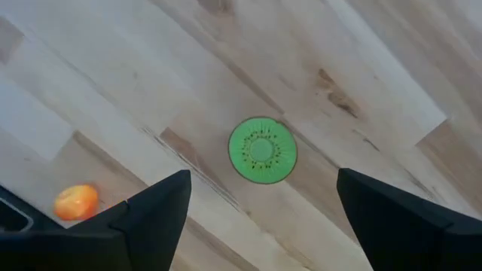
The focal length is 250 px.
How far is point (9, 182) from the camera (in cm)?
22.1
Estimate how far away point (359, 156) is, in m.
0.207
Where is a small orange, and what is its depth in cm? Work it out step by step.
Location: (76, 205)
Endpoints: (76, 186), (76, 219)
Size in the image = 219 - 186 = 33 px
True size ≈ 2.7 cm
Distance from the camera = focal length × true size / size in the image = 250 × 2.7 / 33 = 20.5 cm
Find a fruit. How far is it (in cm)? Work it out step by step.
Location: (263, 153)
Endpoints: (228, 150), (296, 150)
Size in the image = 296 - 228 = 68 px
True size ≈ 4.8 cm
Distance from the camera = focal length × true size / size in the image = 250 × 4.8 / 68 = 17.6 cm
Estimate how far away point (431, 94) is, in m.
0.192
